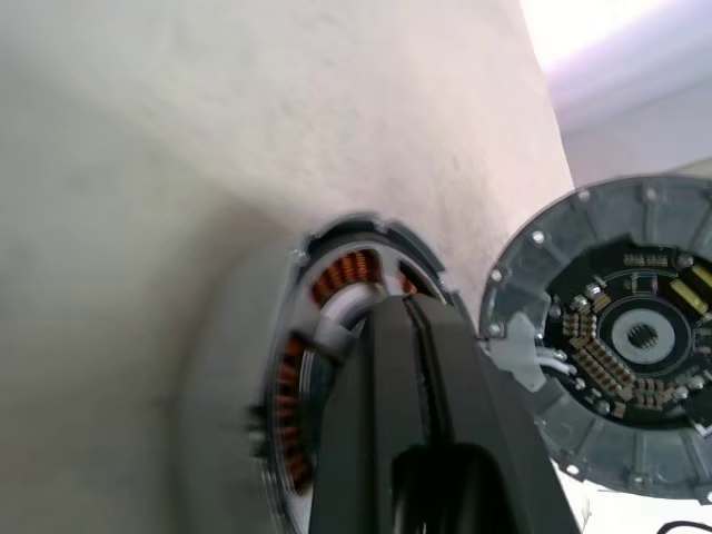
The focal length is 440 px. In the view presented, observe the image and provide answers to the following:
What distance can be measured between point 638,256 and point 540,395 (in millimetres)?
53

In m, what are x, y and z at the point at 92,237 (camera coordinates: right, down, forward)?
(-0.055, -0.007, 0.089)

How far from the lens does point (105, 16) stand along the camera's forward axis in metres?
0.103

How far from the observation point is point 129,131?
3.97 inches

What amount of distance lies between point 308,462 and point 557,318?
0.094m

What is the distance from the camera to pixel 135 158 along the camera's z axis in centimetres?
10.0

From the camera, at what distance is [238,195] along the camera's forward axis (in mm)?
122

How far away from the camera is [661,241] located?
127 millimetres

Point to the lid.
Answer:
[624, 334]

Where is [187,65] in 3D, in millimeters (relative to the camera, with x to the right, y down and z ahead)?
(-47, -57, 119)

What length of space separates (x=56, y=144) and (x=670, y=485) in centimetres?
17.1

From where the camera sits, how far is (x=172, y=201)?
0.105 metres

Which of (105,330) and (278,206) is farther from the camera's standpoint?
(278,206)

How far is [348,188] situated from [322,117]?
1.13 inches

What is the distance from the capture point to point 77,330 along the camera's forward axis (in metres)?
0.083

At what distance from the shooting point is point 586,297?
0.137 m

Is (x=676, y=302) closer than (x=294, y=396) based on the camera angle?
No

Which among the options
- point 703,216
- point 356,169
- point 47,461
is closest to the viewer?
point 47,461
